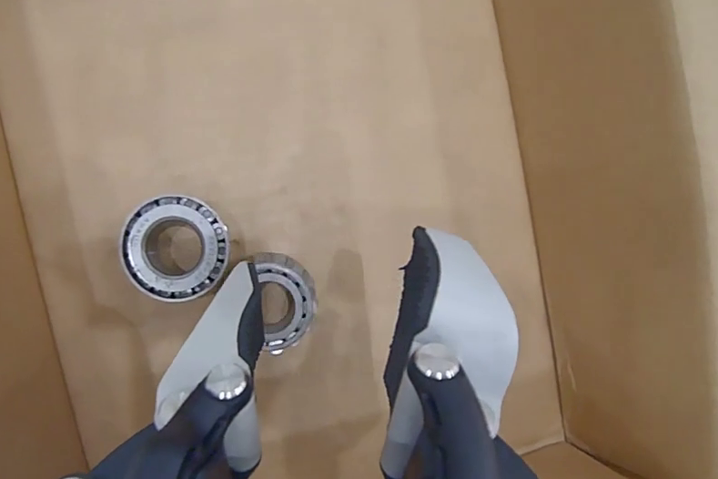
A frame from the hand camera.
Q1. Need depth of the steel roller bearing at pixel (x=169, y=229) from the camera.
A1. Somewhere near 16 cm.

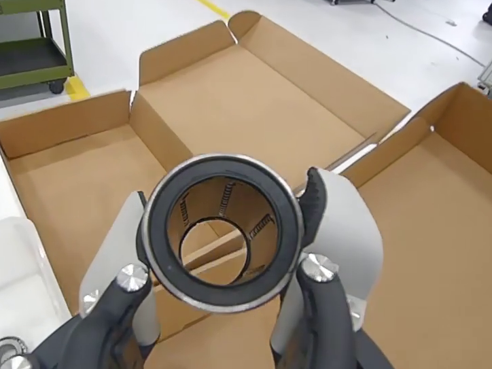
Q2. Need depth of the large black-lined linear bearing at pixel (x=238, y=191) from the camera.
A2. Somewhere near 11 cm.

